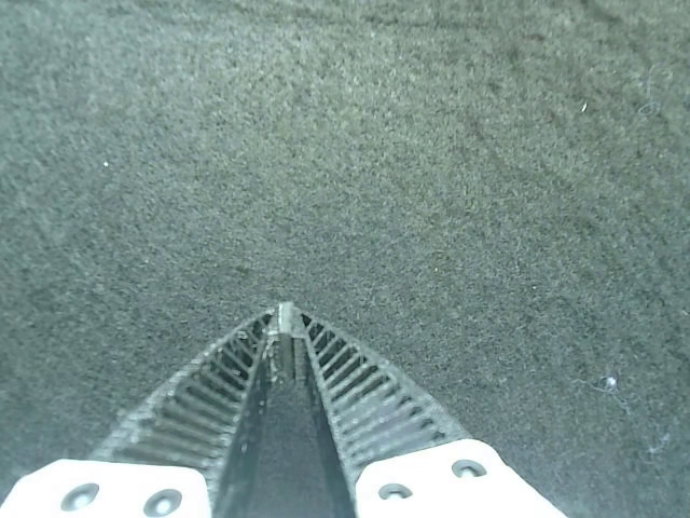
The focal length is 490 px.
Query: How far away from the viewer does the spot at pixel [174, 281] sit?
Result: 0.171 meters
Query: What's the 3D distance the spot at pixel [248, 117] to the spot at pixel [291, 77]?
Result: 0.024 meters
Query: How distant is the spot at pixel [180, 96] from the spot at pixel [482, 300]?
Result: 0.136 meters
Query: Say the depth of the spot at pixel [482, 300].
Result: 0.180 meters
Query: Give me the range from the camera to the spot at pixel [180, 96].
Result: 0.185 meters
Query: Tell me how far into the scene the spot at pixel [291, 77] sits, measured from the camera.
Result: 0.192 meters
